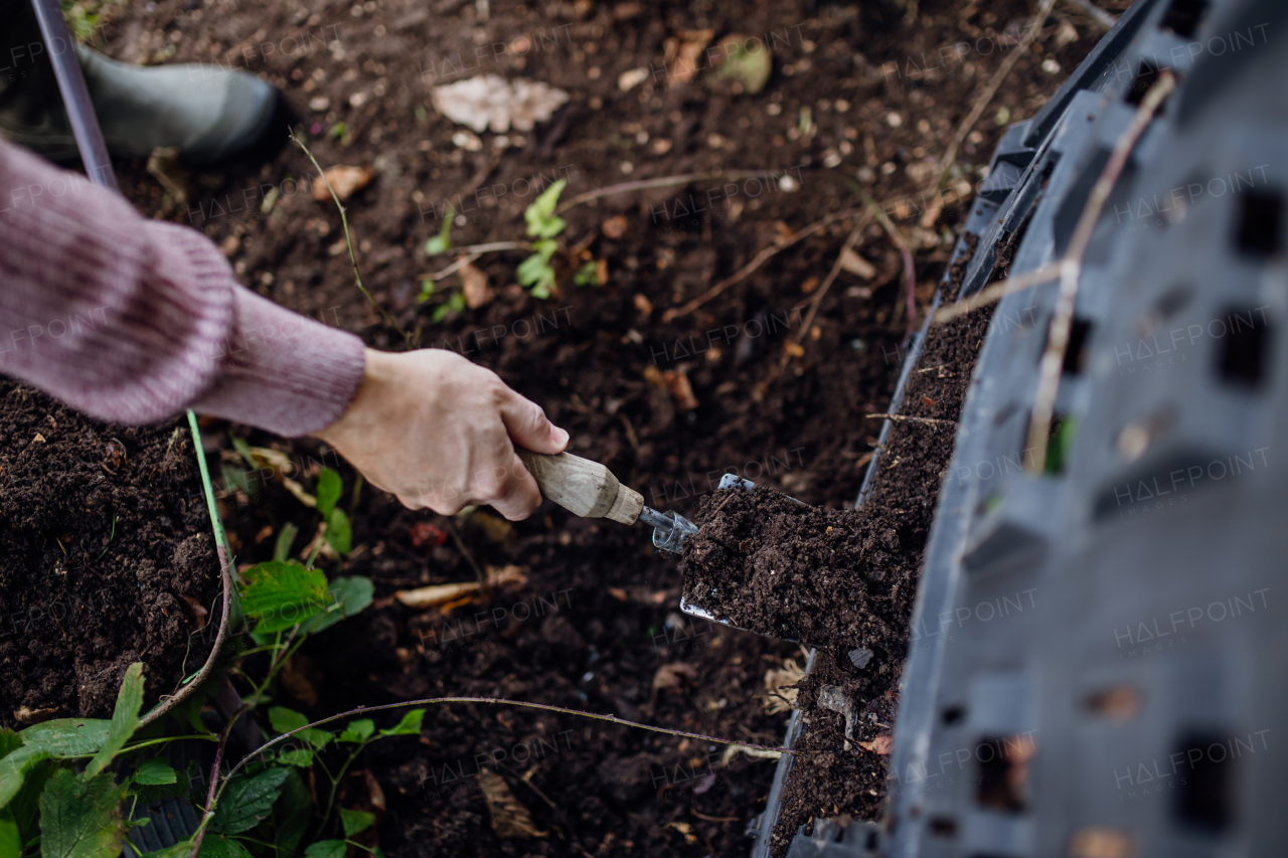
Estimate depth: the garden trowel at pixel (616, 504). (Unit: cm) -> ~44.2 cm.
What distance separates the ribbed knit cuff from the camera, in cm? -> ~37.1 cm.
I want to know how far the garden trowel at pixel (616, 504) is from the ribbed knit cuff at pixel (282, 370). (Unit: cm) -> ~17.4 cm.
